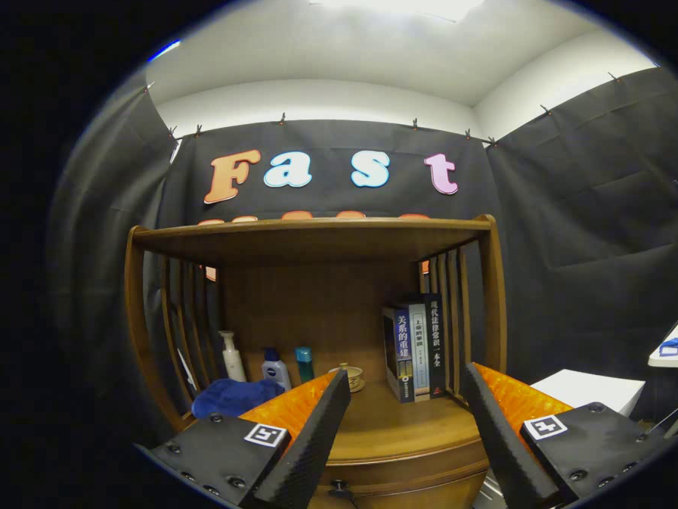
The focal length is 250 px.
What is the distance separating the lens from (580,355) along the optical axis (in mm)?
634

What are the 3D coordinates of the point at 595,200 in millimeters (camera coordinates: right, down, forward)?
(1110, -329, 630)

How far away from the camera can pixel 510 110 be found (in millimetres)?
1221

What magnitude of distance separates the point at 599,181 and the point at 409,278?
1.065 m

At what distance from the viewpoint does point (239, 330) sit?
0.615 meters

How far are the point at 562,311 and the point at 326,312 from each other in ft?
3.563

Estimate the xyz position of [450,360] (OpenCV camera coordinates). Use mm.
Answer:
(220, 253, 429)

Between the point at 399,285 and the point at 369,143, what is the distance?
3.058 ft

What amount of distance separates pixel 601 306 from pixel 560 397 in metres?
0.589

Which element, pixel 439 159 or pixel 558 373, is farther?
pixel 439 159

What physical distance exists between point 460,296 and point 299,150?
1.086 meters

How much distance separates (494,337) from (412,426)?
0.832ft

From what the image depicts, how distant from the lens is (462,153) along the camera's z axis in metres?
1.226

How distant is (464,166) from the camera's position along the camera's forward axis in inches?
47.29

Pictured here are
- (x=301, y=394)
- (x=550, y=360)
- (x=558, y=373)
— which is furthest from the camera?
(x=550, y=360)

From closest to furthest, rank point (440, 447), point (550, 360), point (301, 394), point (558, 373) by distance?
1. point (301, 394)
2. point (440, 447)
3. point (558, 373)
4. point (550, 360)

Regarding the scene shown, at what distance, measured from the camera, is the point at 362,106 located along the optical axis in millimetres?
1430

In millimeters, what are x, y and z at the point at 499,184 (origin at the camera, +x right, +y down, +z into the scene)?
(919, -504, 1193)

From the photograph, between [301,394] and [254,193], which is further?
[254,193]

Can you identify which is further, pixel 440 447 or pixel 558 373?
pixel 558 373

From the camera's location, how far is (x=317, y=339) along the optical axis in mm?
618

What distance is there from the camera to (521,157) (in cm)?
103.7

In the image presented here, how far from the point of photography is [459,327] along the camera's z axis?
1.386ft
